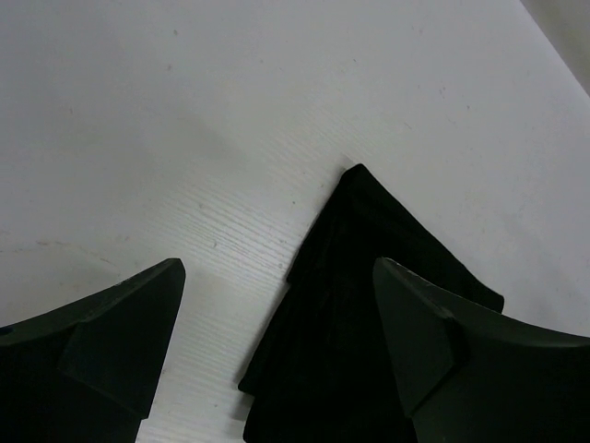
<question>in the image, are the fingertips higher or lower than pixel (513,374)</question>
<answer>Higher</answer>
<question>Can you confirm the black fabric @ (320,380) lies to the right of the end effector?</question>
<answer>Yes</answer>
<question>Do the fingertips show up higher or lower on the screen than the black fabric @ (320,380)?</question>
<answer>Higher</answer>
